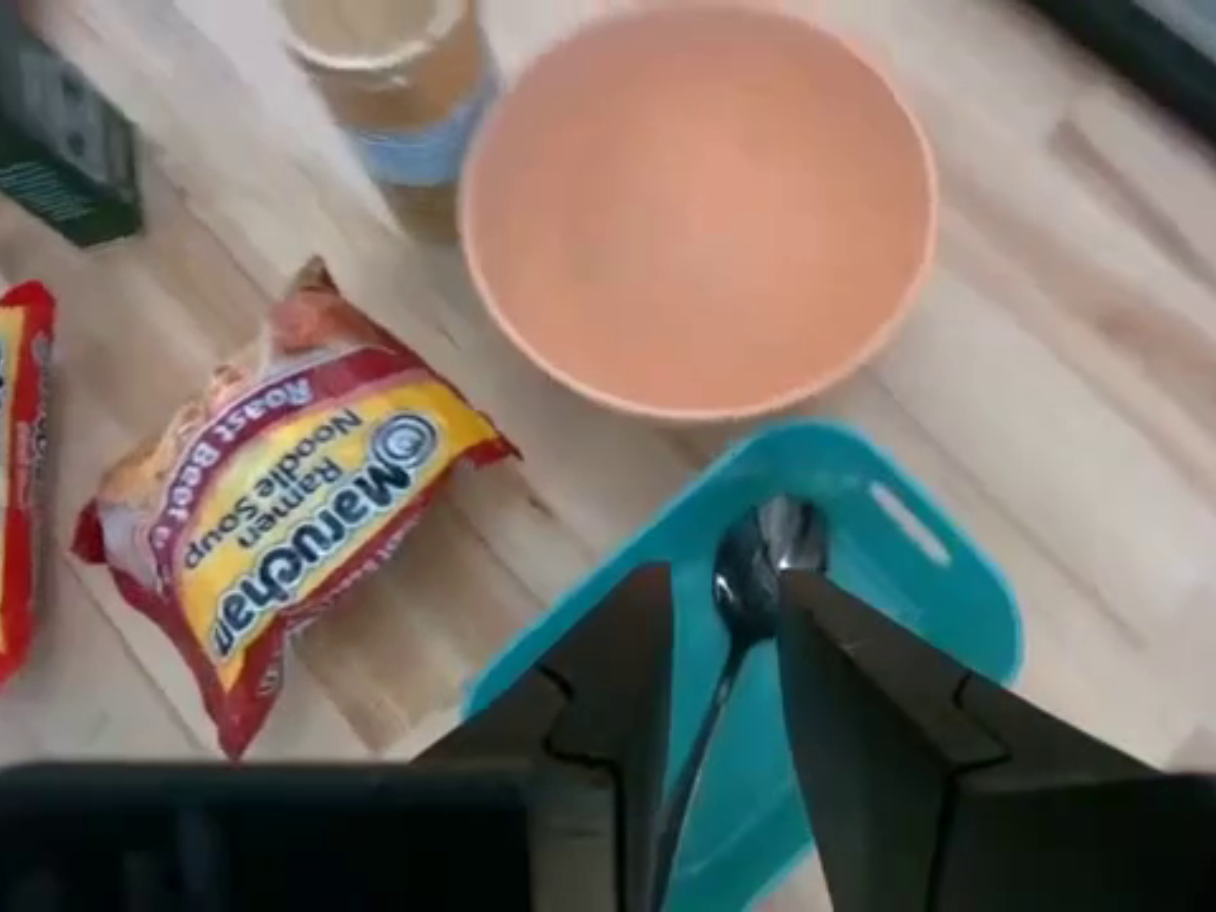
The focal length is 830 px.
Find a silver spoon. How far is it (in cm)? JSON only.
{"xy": [771, 543], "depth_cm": 28.1}
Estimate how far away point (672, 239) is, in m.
0.321
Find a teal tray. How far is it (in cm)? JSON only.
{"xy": [908, 561], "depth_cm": 27.5}
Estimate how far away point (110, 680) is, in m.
0.298
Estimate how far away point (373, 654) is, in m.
0.298
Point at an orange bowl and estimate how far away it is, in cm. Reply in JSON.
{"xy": [697, 191], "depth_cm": 31.9}
